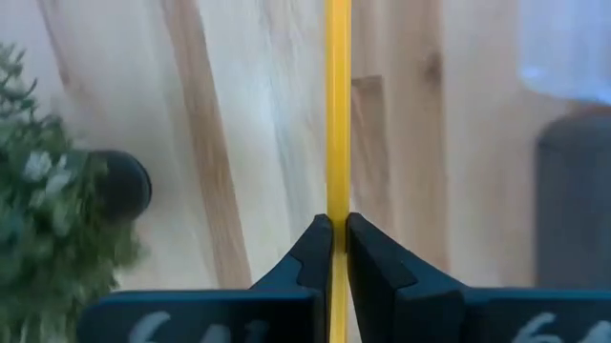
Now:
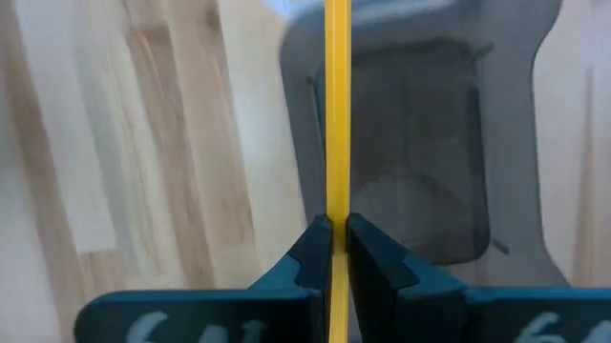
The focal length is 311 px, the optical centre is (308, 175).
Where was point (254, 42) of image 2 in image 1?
[476, 98]
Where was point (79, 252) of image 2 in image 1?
hidden
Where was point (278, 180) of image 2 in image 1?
[480, 234]
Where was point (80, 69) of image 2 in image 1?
[275, 118]
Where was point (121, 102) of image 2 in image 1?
[319, 154]
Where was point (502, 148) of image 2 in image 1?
out of view
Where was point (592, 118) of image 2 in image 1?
out of view
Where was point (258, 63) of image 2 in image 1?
[477, 119]
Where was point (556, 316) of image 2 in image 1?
on the gripper
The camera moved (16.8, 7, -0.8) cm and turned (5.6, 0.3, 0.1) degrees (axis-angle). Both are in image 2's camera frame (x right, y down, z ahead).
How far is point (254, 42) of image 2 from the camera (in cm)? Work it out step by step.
In image 1: (476, 98)
Lens distortion: small
Corrected for the turn = (476, 98) rotated by (-5.6, -0.3, -0.1) degrees = (471, 129)
Disparity in x = 471 - 254 = 217 px
Pixels from centre = 471 - 308 = 163 px
Depth = (focal length * move right - pixels from centre * move ahead) / disparity = (311 * 16.8 - 163 * (-0.8)) / 217 = (5224.8 - (-130.4)) / 217 = 5355.2 / 217 = 24.7 cm
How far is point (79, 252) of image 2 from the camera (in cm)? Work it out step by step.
In image 1: hidden, so can't triangulate
Depth: about 28.9 cm
